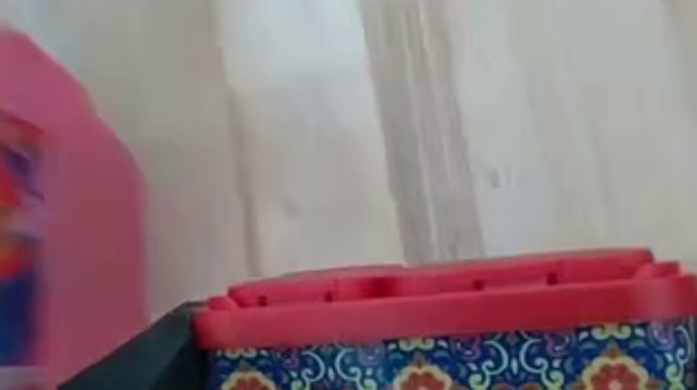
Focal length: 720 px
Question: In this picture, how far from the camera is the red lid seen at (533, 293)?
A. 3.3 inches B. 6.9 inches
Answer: A

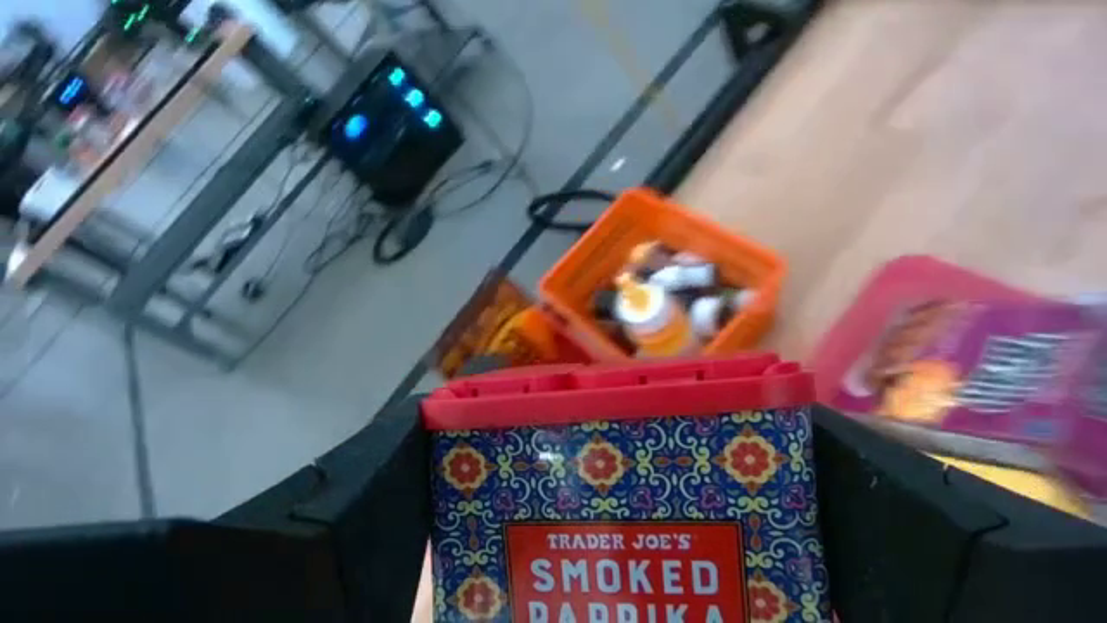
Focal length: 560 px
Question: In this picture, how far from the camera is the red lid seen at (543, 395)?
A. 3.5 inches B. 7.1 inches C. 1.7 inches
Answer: A

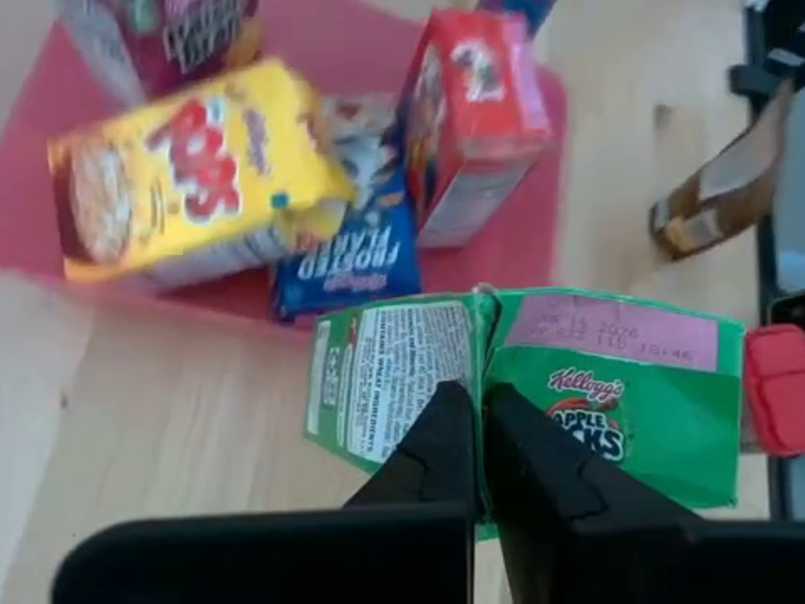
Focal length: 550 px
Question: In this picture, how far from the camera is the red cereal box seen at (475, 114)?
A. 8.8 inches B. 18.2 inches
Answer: A

